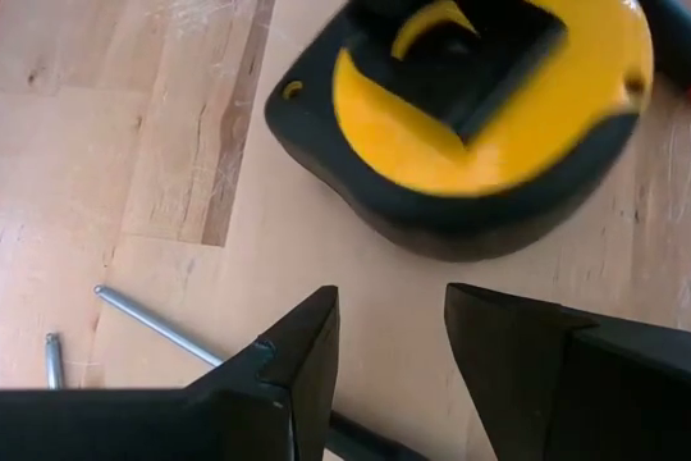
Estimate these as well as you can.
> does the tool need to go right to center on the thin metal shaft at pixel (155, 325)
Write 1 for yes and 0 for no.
0
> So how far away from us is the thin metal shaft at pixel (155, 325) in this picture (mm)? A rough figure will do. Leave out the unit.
146
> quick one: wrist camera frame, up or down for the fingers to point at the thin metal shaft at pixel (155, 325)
down
